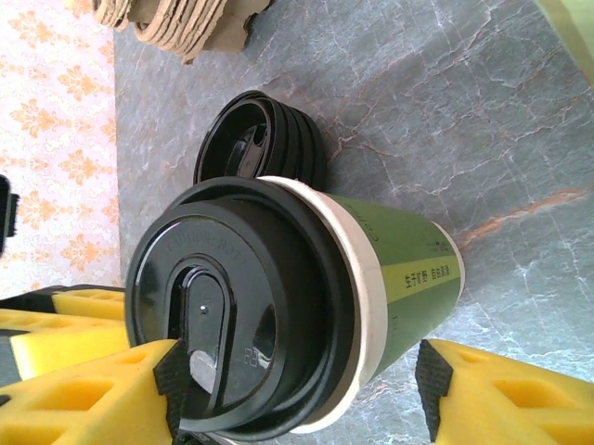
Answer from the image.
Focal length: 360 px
| camera-nearest of point [265, 90] and point [372, 275] | point [372, 275] |
| point [310, 126] → point [372, 275] length | 149 millimetres |
| direct distance point [311, 63]–point [265, 90] | 53 millimetres |
| depth to point [42, 378] | 71 millimetres |
| point [311, 63] observed depth | 263 millimetres |
| viewer distance to point [310, 126] | 233 millimetres |
